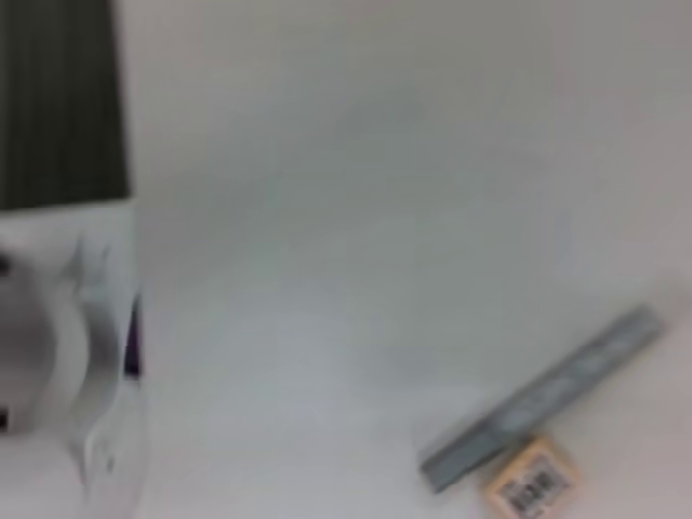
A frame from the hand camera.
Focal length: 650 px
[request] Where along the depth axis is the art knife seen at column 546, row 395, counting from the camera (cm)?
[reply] Close to 25.8 cm.
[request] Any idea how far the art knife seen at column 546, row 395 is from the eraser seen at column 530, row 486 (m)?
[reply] Looks like 0.035 m.
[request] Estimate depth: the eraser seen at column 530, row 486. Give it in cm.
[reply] The depth is 25.0 cm.
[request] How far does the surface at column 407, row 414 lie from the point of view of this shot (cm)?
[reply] 26.0 cm from the camera.
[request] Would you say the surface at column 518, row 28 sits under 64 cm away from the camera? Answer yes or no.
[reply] Yes
